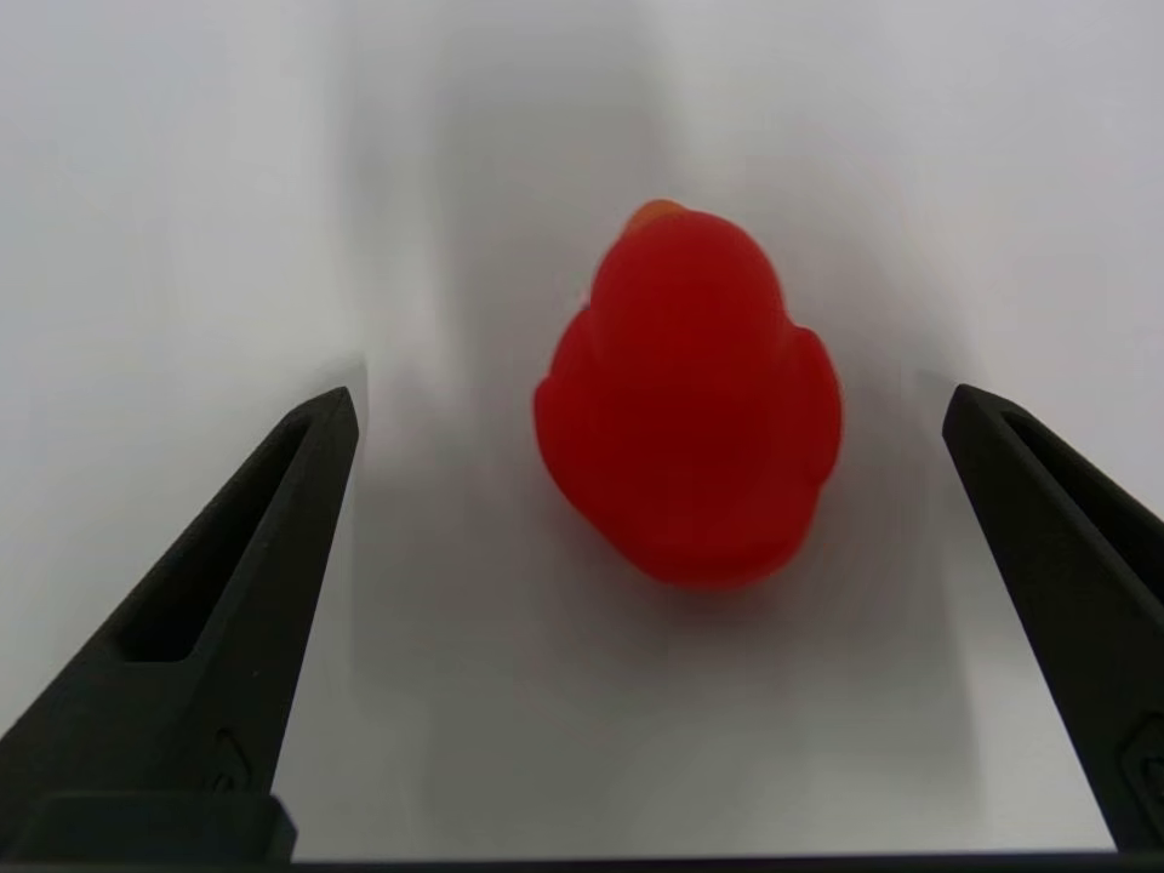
Q1. Compute the depth of the small red duck at <690, 408> in camera coordinates.
A: 102 mm
B: 300 mm
C: 175 mm
D: 60 mm
A1. A: 102 mm

Q2. Jaw opening for the small red duck at <690, 408>?
A: 82 mm
B: 154 mm
C: 23 mm
D: 43 mm
A2. D: 43 mm

